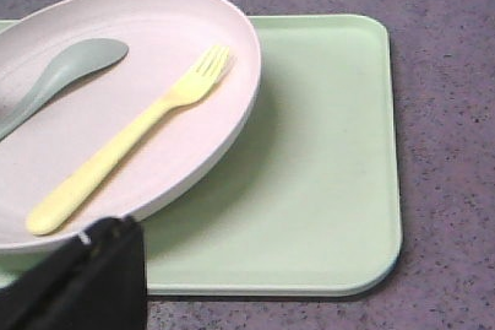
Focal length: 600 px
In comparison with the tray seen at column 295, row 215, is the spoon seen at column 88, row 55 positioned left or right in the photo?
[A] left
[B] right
[A] left

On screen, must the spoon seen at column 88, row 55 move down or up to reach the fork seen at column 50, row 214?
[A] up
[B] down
[B] down

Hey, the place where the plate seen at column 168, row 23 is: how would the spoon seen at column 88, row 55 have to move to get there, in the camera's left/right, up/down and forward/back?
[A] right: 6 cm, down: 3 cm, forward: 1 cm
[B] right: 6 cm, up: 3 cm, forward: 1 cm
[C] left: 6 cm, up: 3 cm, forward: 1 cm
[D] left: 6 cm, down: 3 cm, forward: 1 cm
[B] right: 6 cm, up: 3 cm, forward: 1 cm

